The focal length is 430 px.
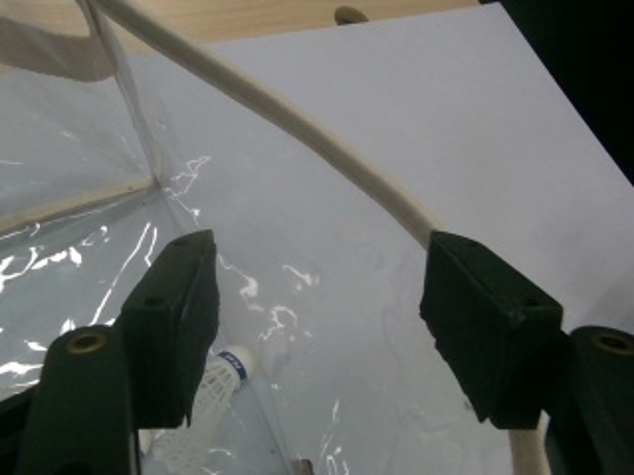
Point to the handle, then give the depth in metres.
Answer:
(304, 135), 0.128 metres

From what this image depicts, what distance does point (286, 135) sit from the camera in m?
0.385

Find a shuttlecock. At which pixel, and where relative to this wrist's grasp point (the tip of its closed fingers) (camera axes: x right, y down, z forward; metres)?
[234, 373], offset (-0.052, 0.079, 0.156)

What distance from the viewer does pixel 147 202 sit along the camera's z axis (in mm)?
308

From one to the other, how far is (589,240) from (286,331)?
382 mm

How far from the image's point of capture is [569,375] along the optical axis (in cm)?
7.0

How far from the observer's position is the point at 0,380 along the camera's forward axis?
0.235 m

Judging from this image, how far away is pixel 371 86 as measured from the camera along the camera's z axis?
0.454 m

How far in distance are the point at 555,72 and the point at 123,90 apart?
617 mm

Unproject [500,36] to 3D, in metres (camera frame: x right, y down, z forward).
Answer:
(0.240, -0.266, 0.588)

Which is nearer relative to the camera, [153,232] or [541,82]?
[153,232]

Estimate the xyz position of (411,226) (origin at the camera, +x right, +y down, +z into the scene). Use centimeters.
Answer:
(2.7, -0.3, 12.9)

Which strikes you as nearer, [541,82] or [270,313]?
[270,313]

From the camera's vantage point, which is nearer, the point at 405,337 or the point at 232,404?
the point at 232,404

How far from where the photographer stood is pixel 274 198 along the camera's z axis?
14.04 inches

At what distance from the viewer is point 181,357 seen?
0.230 ft

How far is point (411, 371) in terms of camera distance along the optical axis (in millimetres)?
353

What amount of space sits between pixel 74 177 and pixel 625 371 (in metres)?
0.319

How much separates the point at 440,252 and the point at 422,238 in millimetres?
35
